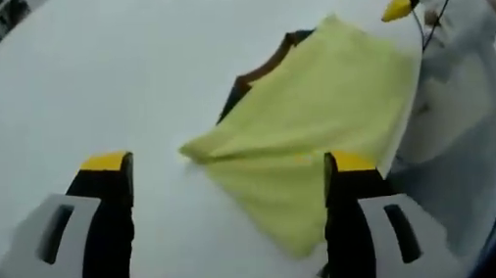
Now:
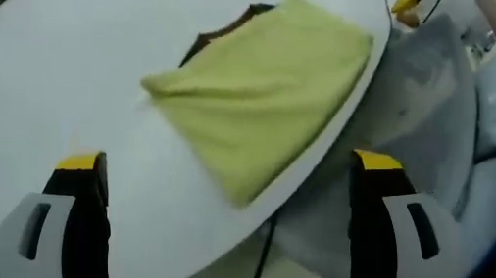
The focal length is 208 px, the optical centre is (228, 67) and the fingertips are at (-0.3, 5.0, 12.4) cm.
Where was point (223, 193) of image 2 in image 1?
[282, 250]
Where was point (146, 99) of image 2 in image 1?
[188, 163]
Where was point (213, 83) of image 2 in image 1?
[263, 141]
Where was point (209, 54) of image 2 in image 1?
[252, 102]
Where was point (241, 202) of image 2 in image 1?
[299, 254]
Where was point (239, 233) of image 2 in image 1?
out of view
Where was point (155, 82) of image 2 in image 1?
[198, 147]
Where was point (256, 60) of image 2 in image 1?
[304, 104]
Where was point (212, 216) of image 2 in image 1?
[271, 270]
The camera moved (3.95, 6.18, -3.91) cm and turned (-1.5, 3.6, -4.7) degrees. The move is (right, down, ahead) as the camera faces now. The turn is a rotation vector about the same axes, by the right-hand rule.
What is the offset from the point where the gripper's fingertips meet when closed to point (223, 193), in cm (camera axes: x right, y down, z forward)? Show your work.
In image 1: (282, 250)
Lens distortion: too large to triangulate
Depth ≈ 19.8 cm
Right of the camera ≈ -0.5 cm
Down from the camera ≈ 13.8 cm
Offset = (right, down, depth) - fingertips = (-0.5, 13.8, 19.8) - (-0.3, 5.0, 12.4) = (-0.2, 8.8, 7.4) cm
Between the fingers? no
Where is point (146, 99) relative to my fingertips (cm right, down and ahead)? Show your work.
In image 1: (188, 163)
Lens distortion: too large to triangulate
Depth ≈ 26.7 cm
Right of the camera ≈ -11.2 cm
Down from the camera ≈ 4.3 cm
Offset = (right, down, depth) - fingertips = (-11.2, 4.3, 26.7) - (-0.3, 5.0, 12.4) = (-10.9, -0.7, 14.3) cm
Between the fingers? no
